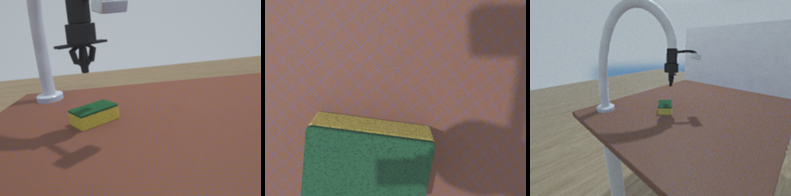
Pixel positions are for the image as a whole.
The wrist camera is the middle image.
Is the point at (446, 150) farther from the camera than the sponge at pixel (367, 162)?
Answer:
Yes
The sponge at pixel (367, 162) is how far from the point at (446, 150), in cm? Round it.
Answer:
The distance is about 9 cm.
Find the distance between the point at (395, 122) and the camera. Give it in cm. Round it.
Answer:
The camera is 28 cm from the point at (395, 122).
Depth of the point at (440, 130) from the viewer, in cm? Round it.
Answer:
Estimated at 29 cm.
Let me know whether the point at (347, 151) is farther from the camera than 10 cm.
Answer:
Yes
